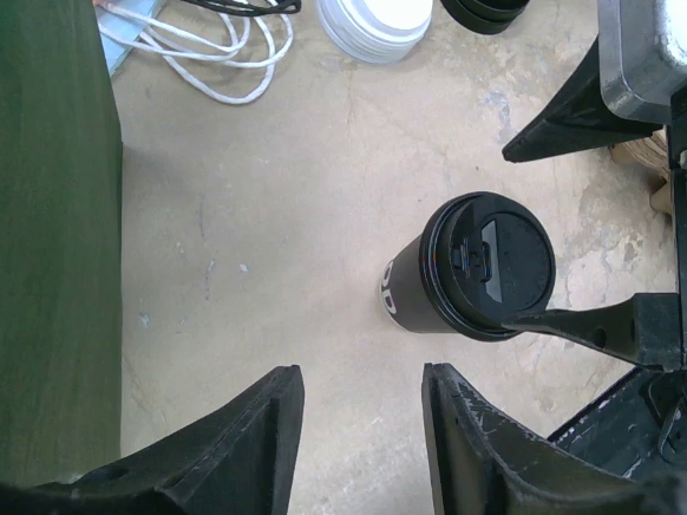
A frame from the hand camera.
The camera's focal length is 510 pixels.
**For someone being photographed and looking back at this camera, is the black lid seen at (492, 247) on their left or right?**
Left.

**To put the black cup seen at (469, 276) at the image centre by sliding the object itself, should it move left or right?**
Left.

